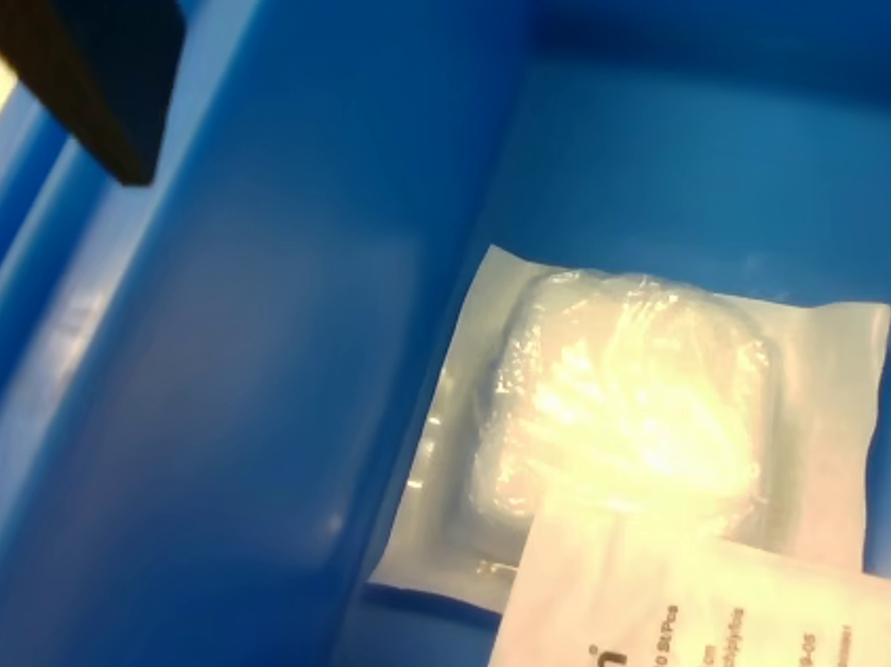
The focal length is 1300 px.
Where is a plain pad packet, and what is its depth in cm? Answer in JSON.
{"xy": [708, 414], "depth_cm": 24.3}
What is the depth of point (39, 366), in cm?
14.7
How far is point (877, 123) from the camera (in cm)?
30.7
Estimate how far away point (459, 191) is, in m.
0.278
